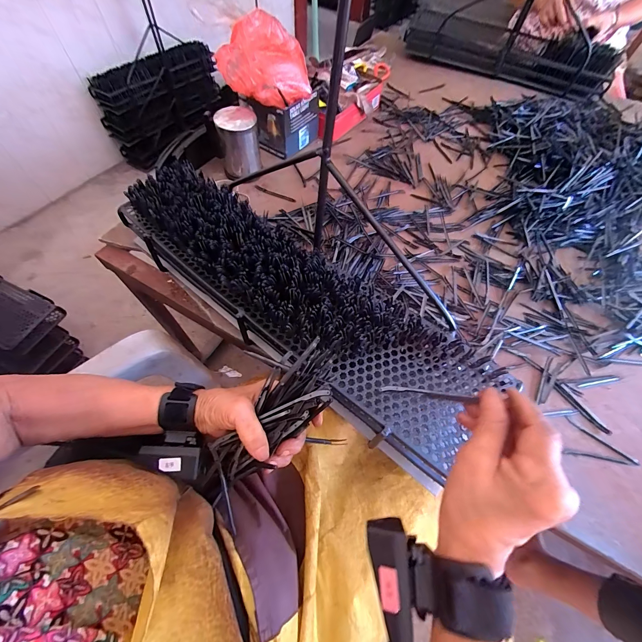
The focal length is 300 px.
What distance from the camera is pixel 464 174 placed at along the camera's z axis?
693 mm

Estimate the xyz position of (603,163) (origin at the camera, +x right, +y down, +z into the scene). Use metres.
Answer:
(0.598, -0.335, 0.630)

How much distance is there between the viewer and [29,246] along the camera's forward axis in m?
1.154

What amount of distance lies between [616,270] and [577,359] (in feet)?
0.759

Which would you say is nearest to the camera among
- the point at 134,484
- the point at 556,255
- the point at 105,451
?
the point at 134,484

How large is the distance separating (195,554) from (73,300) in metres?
1.137

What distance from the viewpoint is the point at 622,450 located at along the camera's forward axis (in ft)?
1.340

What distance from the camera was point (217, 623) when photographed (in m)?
0.229

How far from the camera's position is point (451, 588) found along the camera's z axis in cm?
17.8

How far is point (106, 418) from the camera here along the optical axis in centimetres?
29.2

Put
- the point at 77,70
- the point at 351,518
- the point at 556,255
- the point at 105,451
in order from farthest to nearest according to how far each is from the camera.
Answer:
the point at 77,70 → the point at 556,255 → the point at 351,518 → the point at 105,451

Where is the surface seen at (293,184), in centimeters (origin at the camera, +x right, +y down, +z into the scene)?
(-6.2, -30.7, 66.8)

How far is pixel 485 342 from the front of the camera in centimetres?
46.7

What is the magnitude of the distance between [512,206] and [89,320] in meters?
1.284

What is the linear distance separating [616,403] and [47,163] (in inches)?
74.54

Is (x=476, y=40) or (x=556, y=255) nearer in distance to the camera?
(x=556, y=255)

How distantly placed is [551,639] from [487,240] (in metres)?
0.953

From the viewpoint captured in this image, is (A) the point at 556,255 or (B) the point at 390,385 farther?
(A) the point at 556,255

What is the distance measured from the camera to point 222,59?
0.541 m

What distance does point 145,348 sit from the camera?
370 millimetres

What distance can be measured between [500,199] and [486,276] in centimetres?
23.5

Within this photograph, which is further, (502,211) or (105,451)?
(502,211)

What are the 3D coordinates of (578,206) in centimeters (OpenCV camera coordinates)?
(53.5, -23.9, 61.7)
